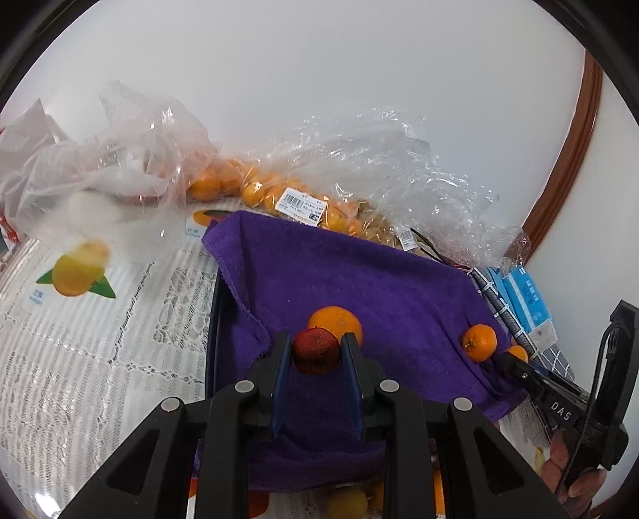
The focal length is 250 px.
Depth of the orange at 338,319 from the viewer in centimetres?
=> 16.5
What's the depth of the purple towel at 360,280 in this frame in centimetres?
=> 26.4
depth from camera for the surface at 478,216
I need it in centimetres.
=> 46.7
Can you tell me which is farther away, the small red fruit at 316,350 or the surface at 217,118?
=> surface at 217,118
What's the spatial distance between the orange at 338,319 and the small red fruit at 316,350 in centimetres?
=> 5.4
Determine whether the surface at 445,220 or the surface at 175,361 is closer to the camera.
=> surface at 175,361
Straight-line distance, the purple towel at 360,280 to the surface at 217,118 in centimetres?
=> 31.3
